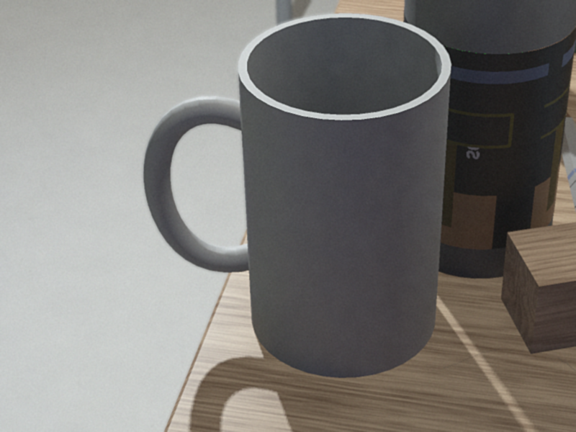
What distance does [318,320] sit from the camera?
0.447 meters

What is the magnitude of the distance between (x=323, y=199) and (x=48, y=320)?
1266 mm

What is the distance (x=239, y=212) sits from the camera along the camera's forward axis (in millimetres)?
1811

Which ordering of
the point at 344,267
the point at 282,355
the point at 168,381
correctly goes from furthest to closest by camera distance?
the point at 168,381
the point at 282,355
the point at 344,267

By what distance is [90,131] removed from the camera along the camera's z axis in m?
1.992

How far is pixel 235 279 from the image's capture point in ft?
1.669

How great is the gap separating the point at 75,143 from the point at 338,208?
159.1 cm

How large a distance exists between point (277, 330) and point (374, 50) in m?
0.107

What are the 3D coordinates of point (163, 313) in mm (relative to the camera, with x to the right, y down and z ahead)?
(-161, 126, 1637)

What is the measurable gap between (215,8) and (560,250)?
6.259 feet

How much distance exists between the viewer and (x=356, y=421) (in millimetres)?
444

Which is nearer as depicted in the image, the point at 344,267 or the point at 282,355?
the point at 344,267

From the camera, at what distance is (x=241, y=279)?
50.8 centimetres

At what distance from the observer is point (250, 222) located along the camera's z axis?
0.449m

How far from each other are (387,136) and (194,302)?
1.268 meters

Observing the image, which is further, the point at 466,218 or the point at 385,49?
the point at 466,218

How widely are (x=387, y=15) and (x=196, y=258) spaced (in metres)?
0.263

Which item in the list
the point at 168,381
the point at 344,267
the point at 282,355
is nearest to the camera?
the point at 344,267

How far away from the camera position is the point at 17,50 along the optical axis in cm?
221.0

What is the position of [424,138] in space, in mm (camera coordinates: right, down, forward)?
(44, -25, 412)

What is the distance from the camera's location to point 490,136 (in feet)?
1.525

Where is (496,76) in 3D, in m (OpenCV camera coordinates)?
(0.074, -0.049, 0.450)
